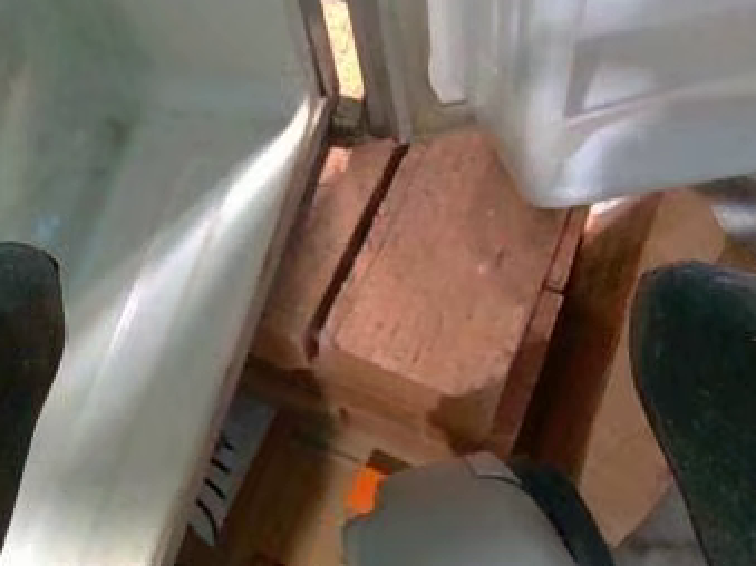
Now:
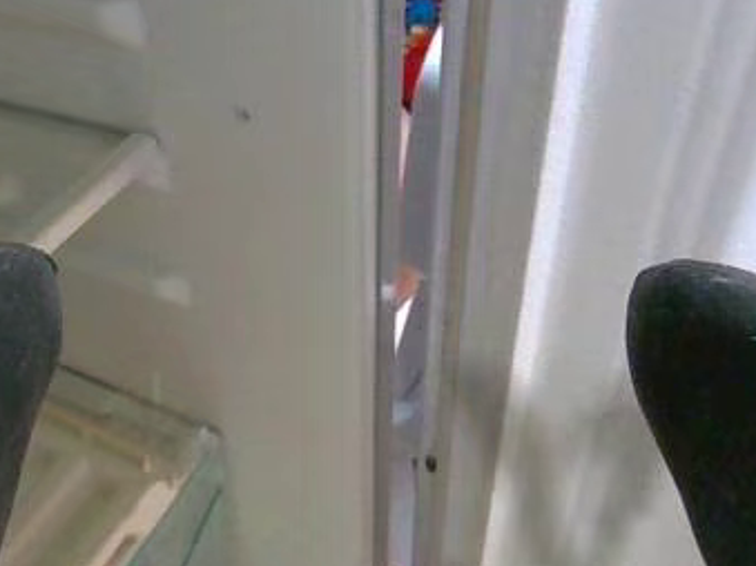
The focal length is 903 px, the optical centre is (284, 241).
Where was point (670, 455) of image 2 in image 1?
on the gripper
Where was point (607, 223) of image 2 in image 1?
out of view
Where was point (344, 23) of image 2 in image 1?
out of view
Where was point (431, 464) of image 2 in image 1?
out of view
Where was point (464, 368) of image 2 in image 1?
out of view
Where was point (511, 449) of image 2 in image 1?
out of view
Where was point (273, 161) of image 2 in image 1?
out of view
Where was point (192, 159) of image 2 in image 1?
out of view
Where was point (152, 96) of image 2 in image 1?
out of view
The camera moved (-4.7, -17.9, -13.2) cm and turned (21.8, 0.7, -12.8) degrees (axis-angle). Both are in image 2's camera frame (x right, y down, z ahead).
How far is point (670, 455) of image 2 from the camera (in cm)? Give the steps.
Match in image 1: it moves with the camera, so can't triangulate
Depth by eye ≈ 9.4 cm
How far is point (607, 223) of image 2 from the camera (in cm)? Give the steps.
Match in image 1: out of view, so can't triangulate
Depth by eye ≈ 27.5 cm
